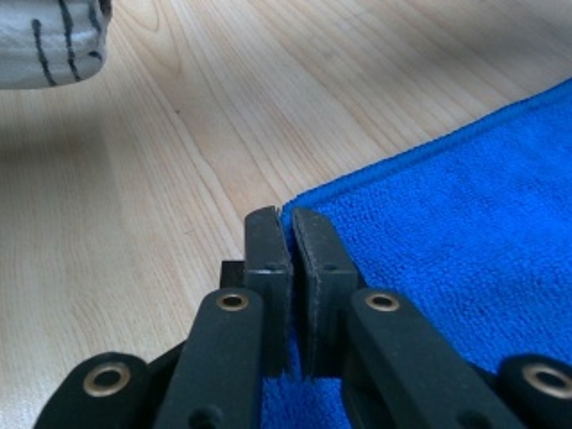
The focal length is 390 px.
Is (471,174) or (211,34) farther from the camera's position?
(211,34)

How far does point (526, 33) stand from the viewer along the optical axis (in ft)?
0.672

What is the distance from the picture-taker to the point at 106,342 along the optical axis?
125mm

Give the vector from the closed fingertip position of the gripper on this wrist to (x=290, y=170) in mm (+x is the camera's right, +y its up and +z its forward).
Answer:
(3, 27, 49)

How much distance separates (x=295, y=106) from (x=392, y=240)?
0.082 meters

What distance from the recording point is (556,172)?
15.8 cm

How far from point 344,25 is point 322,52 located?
0.082 ft

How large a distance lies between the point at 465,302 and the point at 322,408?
51 millimetres

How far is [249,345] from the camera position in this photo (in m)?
0.060

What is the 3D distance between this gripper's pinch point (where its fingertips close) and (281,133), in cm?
7.4

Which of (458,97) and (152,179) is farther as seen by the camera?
(458,97)

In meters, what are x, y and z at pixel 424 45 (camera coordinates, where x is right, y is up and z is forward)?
(0.069, 0.085, 0.201)

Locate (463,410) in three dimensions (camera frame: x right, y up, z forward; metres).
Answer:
(0.022, -0.024, 0.049)

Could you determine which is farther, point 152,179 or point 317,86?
point 317,86

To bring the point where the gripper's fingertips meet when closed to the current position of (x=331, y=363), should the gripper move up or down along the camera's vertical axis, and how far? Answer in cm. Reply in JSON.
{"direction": "down", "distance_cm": 2.2}

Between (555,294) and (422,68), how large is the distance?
12.2 cm

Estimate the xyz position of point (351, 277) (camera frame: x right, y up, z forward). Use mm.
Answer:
(13, -13, 78)

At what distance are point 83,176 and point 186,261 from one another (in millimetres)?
65

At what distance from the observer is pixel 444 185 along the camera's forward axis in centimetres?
15.0

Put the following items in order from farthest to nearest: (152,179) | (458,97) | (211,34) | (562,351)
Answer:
(211,34), (458,97), (152,179), (562,351)

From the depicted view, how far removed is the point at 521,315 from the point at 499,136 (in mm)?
89

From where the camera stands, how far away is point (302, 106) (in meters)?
0.181

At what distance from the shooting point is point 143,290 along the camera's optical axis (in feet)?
0.441

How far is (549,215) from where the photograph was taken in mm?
137

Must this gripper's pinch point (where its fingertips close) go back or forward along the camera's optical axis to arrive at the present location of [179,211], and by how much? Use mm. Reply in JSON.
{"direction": "forward", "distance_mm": 39}

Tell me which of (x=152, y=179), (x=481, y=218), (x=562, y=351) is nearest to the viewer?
(x=562, y=351)

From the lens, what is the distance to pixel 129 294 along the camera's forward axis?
0.134 metres
